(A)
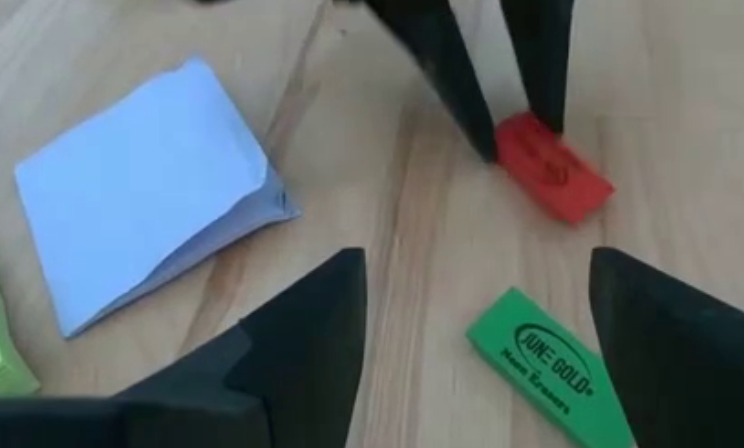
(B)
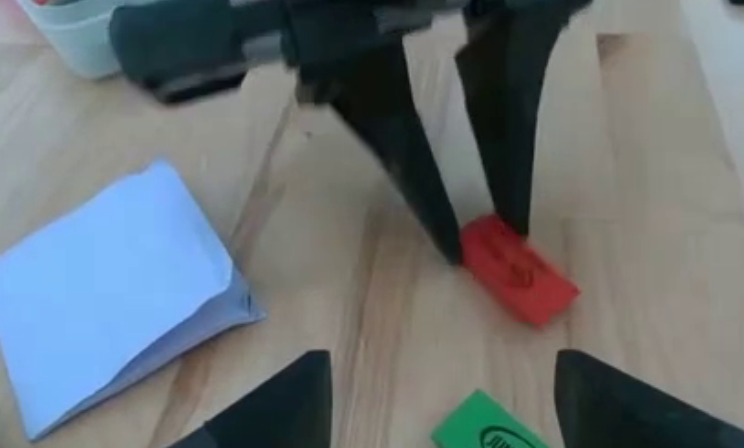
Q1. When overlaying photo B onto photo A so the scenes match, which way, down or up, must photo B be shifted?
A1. up

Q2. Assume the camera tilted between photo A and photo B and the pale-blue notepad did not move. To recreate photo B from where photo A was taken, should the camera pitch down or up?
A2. up

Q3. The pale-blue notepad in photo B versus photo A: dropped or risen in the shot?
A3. dropped

